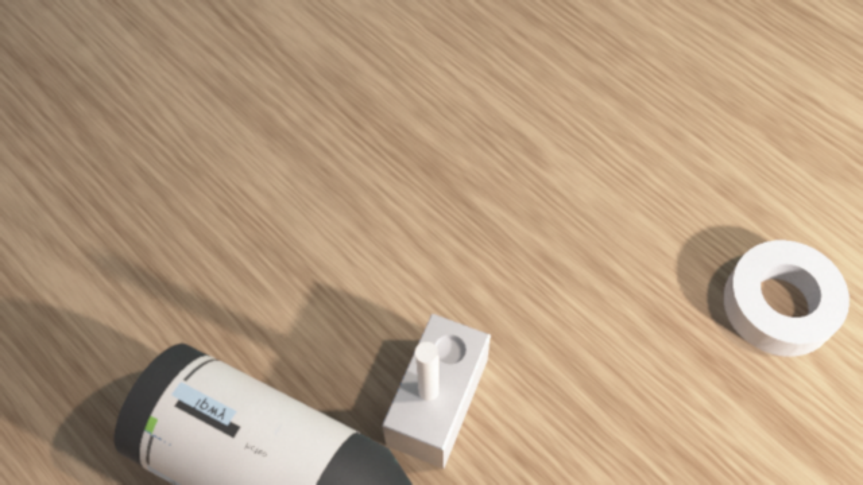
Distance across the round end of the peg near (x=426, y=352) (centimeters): 1.0cm
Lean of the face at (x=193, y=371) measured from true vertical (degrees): 58°
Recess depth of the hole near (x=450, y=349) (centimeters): 0.4cm
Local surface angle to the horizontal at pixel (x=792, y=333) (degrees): 0°
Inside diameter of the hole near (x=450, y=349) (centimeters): 1.6cm
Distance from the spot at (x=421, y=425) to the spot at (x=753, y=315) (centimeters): 18.6cm
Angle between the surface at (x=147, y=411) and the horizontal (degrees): 20°
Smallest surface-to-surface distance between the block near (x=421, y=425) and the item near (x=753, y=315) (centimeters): 13.5cm
